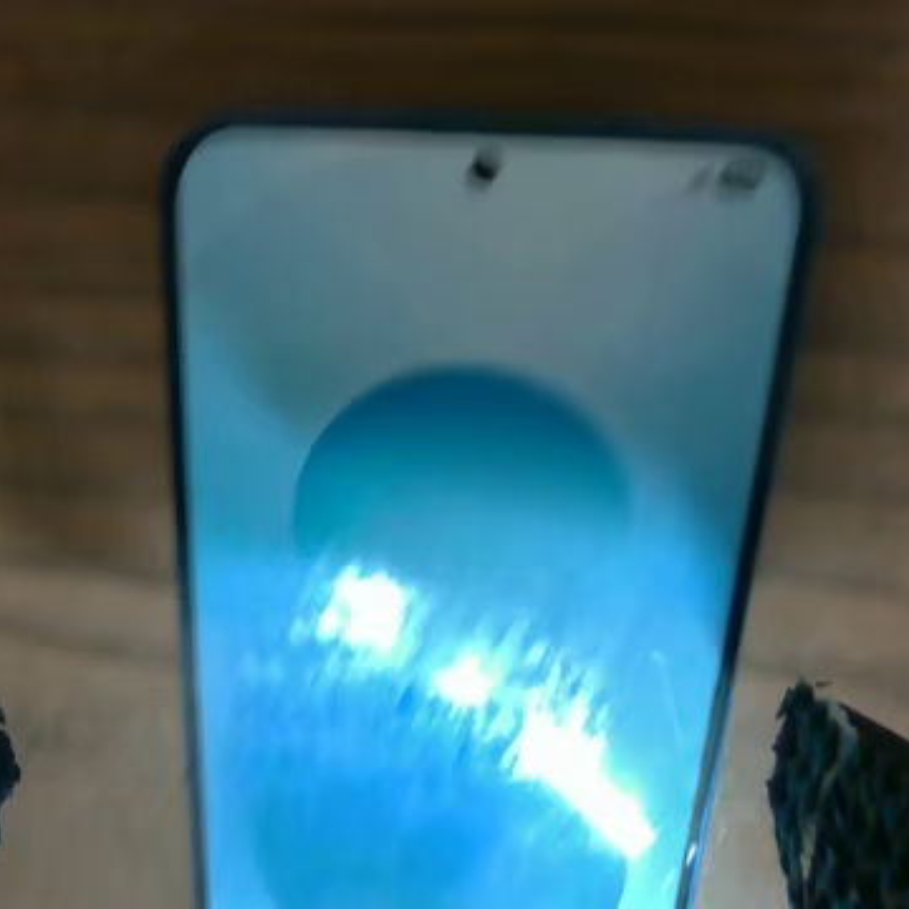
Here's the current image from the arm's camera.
left shift needed to align gripper with the phone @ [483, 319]? Reply YES or NO.
Answer: NO
Quick check: fingertips to the phone, along the approach axis, how far?
Answer: 1.8 centimetres
how far up or down should you move the gripper, in its own frame, to line up on the phone?
Answer: 4.6 centimetres up
